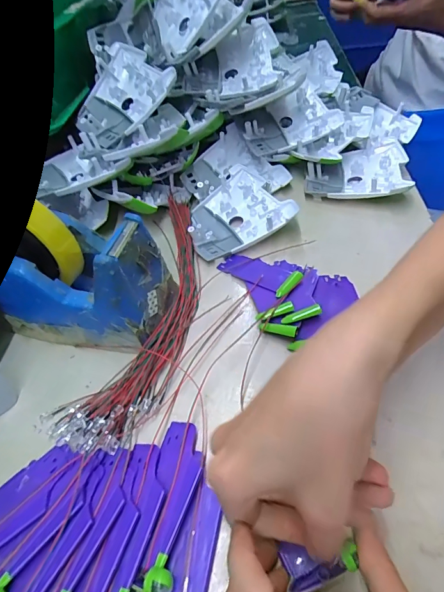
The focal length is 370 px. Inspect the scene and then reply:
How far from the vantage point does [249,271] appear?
13.29 inches

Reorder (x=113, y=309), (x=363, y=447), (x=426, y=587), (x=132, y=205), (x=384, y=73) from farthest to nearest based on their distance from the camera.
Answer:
(x=384, y=73) > (x=132, y=205) > (x=113, y=309) > (x=426, y=587) > (x=363, y=447)

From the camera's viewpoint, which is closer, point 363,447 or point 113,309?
point 363,447

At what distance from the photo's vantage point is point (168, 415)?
26.1 centimetres

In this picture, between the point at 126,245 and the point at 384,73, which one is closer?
the point at 126,245

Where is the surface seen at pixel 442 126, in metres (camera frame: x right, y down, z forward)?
(0.370, -0.285, 0.614)

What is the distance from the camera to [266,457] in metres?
0.162

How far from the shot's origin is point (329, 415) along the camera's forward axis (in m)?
0.155

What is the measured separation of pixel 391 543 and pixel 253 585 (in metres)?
0.097

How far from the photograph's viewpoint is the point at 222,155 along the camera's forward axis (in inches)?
17.27

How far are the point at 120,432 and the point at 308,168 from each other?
1.096 ft

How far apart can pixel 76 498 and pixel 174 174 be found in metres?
0.343

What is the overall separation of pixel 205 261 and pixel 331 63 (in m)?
0.427

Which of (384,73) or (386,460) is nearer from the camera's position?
(386,460)

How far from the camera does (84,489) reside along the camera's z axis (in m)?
0.223

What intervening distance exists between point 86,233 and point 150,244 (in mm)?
62

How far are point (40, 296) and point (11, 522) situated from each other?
147mm

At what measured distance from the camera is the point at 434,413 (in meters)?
0.244

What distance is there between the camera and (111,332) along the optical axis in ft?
0.941

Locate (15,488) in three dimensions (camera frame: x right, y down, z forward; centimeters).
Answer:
(-13.2, 12.3, 23.3)

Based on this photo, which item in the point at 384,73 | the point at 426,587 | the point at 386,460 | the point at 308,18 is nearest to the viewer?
the point at 426,587

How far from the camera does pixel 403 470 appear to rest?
0.225m

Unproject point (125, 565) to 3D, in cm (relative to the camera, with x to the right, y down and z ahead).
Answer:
(-5.2, 14.4, 19.5)
